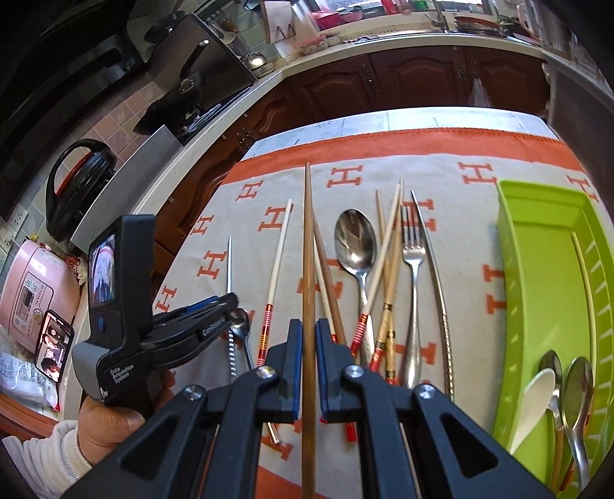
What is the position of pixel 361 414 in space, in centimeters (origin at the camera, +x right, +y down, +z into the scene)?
(1.7, 4.7, 6.2)

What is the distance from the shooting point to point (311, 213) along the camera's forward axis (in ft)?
0.569

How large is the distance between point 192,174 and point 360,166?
395 mm

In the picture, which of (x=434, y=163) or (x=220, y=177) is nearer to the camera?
(x=434, y=163)

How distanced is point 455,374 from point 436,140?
0.974 ft

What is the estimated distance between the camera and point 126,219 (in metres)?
0.116

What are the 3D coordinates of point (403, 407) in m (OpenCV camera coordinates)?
(0.031, 0.047, 0.062)

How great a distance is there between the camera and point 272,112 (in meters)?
0.707

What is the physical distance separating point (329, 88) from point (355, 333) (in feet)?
3.093

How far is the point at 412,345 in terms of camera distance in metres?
0.155

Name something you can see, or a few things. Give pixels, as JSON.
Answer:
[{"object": "green tray", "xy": [545, 276]}]

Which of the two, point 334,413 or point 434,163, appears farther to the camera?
point 434,163

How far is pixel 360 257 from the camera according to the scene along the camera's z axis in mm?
205

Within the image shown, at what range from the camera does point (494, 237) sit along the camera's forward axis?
0.542ft

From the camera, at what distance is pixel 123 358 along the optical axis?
9.4cm

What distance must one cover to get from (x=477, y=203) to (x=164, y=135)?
0.622 meters

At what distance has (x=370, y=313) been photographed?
0.185 m

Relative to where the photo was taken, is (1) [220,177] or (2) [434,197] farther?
(1) [220,177]
